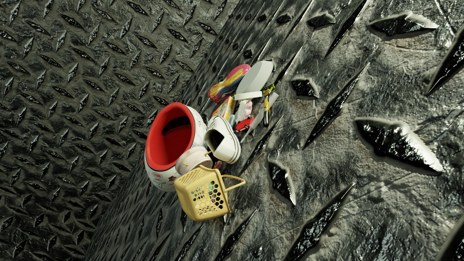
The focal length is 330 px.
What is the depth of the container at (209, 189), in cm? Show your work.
Edge pixels: (174, 183), (245, 183)
True size across the view ≈ 20.1 cm
Size in the image = 245 - 174 = 71 px
Depth = focal length × true size / size in the image = 330 × 20.1 / 71 = 93.4 cm
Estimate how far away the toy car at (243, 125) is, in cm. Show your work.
Edge pixels: (234, 127), (253, 119)
True size across the view ≈ 6.9 cm
Size in the image = √((253 - 234)² + (127 - 119)²) = 21 px
Depth = focal length × true size / size in the image = 330 × 6.9 / 21 = 108.4 cm
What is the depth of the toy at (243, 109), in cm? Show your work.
Edge pixels: (251, 99), (236, 122)
True size across the view ≈ 9.4 cm
Size in the image = √((251 - 236)² + (122 - 99)²) = 27 px
Depth = focal length × true size / size in the image = 330 × 9.4 / 27 = 114.9 cm
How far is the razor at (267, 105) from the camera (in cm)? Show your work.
Edge pixels: (272, 83), (265, 127)
True size across the view ≈ 13.1 cm
Size in the image = √((272 - 265)² + (127 - 83)²) = 45 px
Depth = focal length × true size / size in the image = 330 × 13.1 / 45 = 96.1 cm
